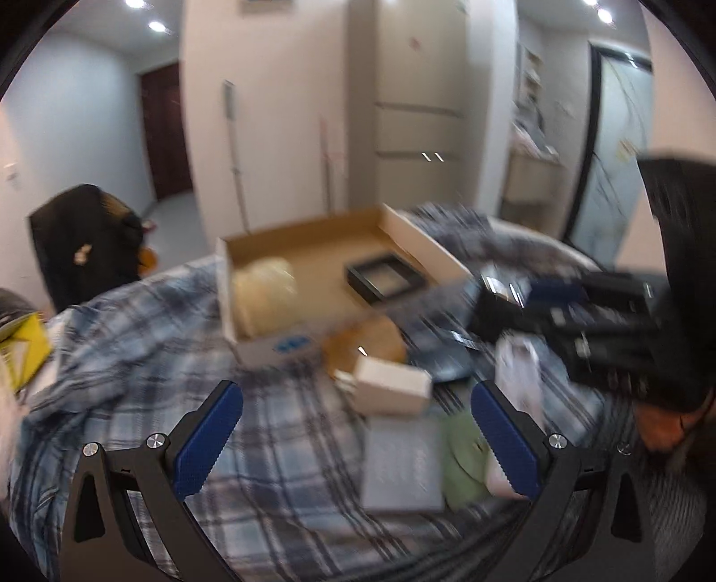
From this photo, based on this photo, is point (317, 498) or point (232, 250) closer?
point (317, 498)

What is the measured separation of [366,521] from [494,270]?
341mm

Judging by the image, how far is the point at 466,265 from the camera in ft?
1.175

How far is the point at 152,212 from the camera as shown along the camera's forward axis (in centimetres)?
280.0

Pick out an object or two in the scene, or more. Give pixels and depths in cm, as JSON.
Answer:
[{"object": "orange soap case", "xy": [367, 343], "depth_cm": 21.0}, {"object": "green pouch", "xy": [463, 461], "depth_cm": 15.8}, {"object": "white adapter", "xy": [389, 392], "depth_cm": 16.5}, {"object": "grey card", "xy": [401, 464], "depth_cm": 14.4}, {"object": "cardboard box", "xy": [287, 347], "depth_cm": 21.5}]

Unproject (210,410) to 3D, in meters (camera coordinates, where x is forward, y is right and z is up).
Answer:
(0.080, -0.051, -0.038)

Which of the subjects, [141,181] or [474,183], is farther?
[141,181]

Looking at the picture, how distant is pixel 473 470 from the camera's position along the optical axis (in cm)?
15.2

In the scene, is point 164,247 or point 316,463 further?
point 164,247

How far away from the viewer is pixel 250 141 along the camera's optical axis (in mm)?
1274

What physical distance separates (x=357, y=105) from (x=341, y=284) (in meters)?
1.347

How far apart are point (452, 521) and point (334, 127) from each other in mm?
1744

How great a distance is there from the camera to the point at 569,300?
0.137 metres

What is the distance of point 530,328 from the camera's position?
0.123m

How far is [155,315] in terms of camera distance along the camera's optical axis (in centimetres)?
24.5

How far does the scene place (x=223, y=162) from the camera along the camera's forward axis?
128.2 cm

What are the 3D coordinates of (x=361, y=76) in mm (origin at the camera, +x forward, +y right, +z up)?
(1036, 19, 1129)

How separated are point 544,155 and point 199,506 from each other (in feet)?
8.026
